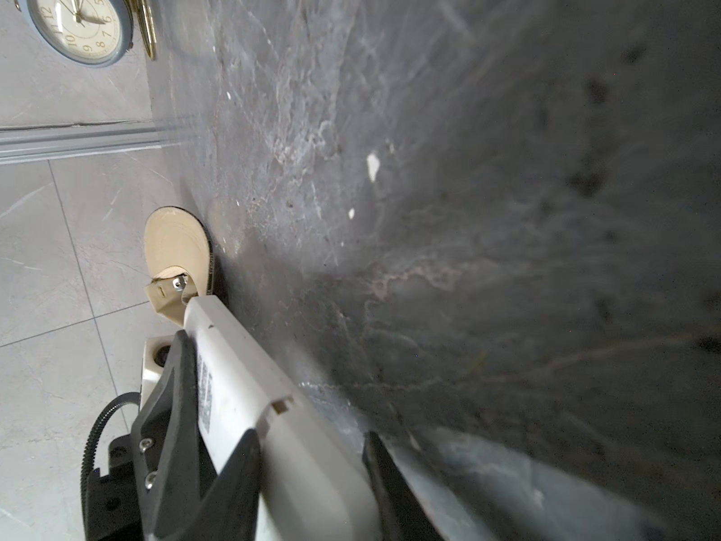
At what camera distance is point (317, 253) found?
117 mm

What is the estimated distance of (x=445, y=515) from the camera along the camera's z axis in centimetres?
9.5

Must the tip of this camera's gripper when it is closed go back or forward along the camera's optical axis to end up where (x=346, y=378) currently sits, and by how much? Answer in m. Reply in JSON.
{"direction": "forward", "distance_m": 0.032}

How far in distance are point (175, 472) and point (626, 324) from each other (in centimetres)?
15.7

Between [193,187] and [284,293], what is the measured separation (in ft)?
0.712

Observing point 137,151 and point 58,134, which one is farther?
point 137,151

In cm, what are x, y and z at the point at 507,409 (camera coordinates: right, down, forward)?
(2.9, 2.7, 6.8)

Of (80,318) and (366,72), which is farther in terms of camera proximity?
(80,318)

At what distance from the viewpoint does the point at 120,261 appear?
477 mm

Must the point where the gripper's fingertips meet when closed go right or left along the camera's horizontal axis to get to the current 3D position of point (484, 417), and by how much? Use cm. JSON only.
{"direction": "right", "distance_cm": 4.3}

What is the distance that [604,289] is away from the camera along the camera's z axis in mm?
49

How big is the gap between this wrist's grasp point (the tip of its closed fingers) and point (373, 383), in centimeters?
2.9

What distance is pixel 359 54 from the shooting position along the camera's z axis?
0.073 metres

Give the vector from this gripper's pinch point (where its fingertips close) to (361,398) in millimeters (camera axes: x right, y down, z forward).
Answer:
(16, -4, 25)

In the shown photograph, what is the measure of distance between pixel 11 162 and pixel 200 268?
43.0 cm

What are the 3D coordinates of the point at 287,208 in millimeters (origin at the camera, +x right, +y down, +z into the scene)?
(-33, -25, 127)

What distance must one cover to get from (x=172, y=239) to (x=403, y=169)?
354 mm

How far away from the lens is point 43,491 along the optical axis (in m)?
0.385

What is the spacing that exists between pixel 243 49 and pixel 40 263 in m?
0.560

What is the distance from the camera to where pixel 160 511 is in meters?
0.116

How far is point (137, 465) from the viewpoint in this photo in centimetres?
13.6

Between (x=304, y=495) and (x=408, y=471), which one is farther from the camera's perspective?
(x=408, y=471)

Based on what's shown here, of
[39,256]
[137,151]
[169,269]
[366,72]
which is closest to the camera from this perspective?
[366,72]

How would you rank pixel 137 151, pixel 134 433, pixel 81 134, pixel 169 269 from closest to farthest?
1. pixel 134 433
2. pixel 169 269
3. pixel 81 134
4. pixel 137 151

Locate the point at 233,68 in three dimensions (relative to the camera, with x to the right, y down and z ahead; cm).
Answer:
(-6.1, -8.9, 13.5)

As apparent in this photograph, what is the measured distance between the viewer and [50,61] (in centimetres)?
33.1

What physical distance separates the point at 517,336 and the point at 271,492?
0.242ft
